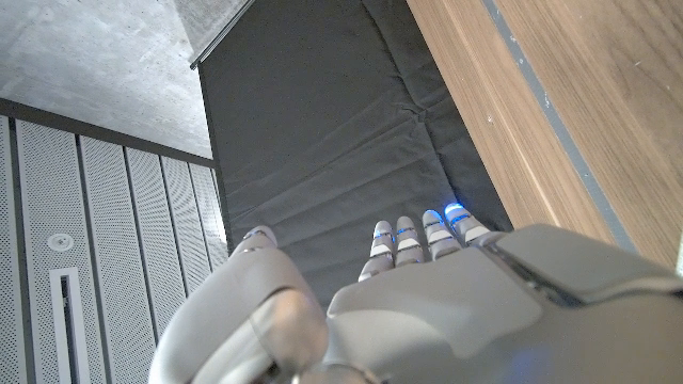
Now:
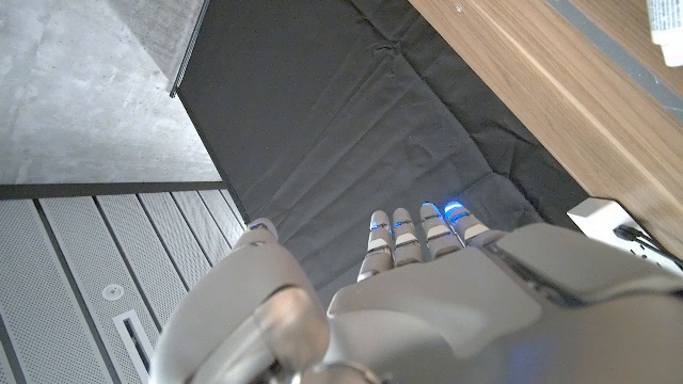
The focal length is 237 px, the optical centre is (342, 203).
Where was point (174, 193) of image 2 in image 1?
[163, 158]
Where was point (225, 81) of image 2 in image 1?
[249, 76]
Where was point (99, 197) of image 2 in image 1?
[83, 138]
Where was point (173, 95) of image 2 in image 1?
[193, 67]
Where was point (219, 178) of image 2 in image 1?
[213, 159]
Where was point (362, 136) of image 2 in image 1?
[364, 183]
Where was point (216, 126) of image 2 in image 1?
[225, 114]
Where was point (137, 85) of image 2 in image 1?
[160, 46]
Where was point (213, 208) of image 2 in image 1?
[198, 184]
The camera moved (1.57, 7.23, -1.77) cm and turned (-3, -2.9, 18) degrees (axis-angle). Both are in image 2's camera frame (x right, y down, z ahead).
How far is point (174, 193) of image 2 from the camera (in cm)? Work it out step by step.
In image 1: (163, 158)
Lens distortion: small
With the camera's turn undone = (163, 158) rotated by (3, 2.9, -18) degrees = (173, 201)
Disparity in y = 201 − 193 = 8 px, too small to triangulate
Depth ≈ 162.3 cm
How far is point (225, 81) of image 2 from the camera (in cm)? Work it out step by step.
In image 1: (249, 76)
Lens distortion: small, but non-square pixels can throw off triangulation
Depth ≈ 95.8 cm
